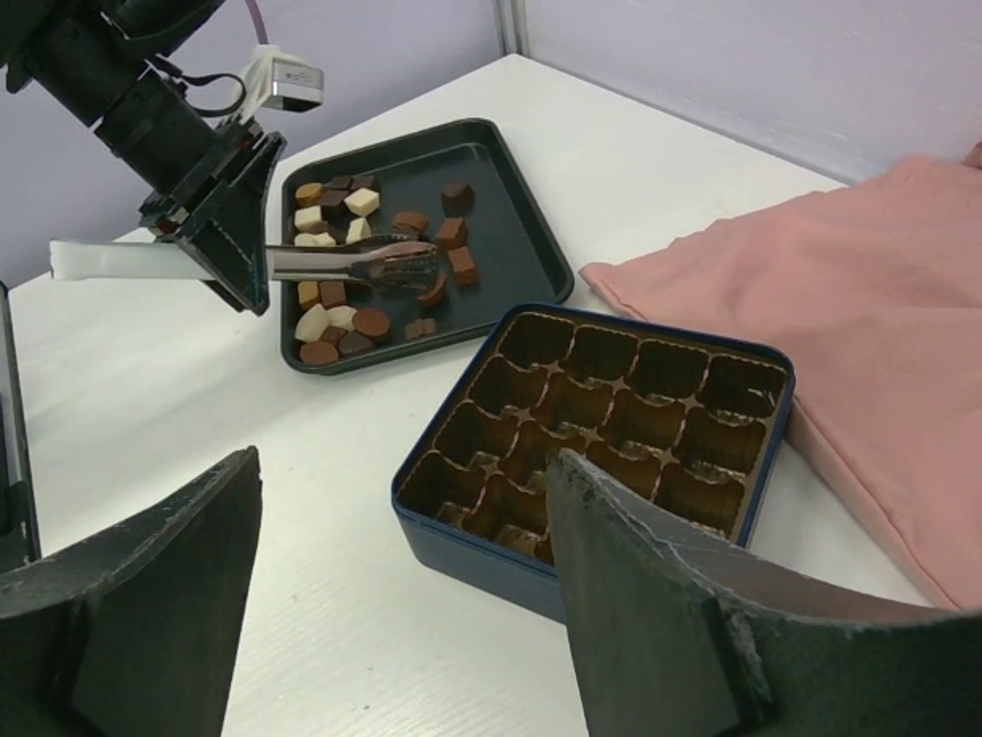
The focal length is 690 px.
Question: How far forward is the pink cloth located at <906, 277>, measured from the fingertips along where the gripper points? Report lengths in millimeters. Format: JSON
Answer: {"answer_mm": 242}

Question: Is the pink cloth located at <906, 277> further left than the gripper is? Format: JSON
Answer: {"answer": false}

